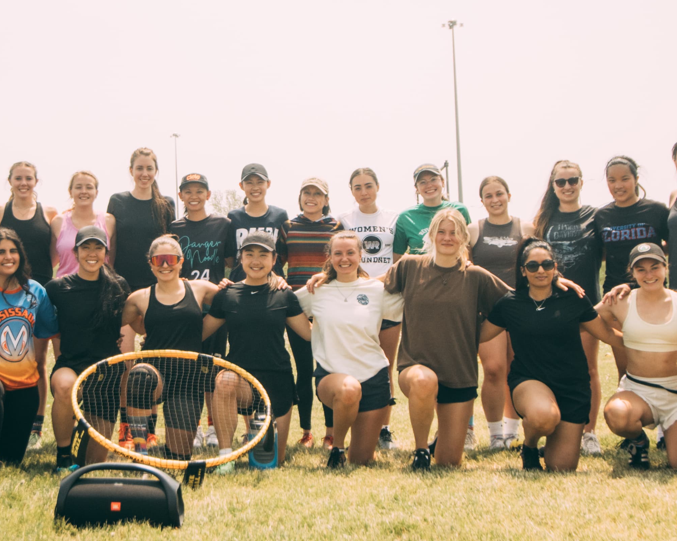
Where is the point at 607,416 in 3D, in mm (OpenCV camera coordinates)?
(2313, 1268, 7256)

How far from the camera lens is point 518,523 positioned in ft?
17.0

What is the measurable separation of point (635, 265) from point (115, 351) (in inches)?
188

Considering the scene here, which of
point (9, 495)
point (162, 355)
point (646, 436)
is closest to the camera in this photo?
point (9, 495)

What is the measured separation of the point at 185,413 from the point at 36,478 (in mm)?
1301

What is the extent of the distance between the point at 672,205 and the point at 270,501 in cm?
531

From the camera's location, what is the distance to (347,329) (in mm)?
7269

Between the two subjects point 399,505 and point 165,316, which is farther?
point 165,316

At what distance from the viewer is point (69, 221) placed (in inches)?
313

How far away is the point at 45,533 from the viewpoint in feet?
14.9

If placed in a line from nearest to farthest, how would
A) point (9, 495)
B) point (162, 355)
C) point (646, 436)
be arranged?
point (9, 495) → point (162, 355) → point (646, 436)

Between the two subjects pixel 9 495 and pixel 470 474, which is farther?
pixel 470 474

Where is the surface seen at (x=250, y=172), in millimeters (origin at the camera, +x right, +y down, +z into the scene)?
(-977, -1079, 8326)

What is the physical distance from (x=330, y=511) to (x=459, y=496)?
105cm

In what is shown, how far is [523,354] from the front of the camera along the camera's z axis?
7.26 metres

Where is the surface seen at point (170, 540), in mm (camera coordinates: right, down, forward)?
(-998, 1598, 4507)

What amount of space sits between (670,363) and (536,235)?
1.83 metres

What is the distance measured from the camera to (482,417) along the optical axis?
10.2 m

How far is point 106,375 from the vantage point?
20.7 feet

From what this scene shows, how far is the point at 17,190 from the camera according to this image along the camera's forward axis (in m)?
7.75

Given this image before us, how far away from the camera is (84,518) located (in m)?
4.68

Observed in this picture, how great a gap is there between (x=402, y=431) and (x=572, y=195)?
10.9 feet

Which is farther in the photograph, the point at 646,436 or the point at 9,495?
the point at 646,436
